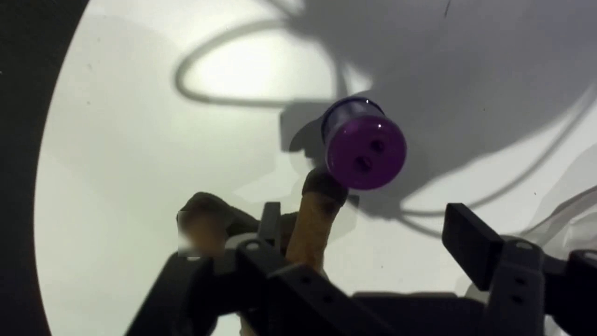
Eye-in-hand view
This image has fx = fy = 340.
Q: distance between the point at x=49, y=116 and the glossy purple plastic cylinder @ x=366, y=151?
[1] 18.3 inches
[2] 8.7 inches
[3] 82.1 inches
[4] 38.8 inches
2
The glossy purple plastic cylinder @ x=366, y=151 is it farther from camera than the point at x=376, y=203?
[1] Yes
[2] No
2
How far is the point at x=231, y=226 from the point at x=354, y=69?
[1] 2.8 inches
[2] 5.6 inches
2
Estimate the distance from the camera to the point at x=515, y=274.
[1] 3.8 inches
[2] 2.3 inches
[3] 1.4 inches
1
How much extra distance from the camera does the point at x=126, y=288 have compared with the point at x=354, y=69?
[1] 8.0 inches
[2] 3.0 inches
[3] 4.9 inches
2
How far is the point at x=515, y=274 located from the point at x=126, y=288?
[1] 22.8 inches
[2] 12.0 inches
2
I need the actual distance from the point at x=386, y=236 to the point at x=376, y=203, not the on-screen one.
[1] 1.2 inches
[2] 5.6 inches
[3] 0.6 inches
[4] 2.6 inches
1
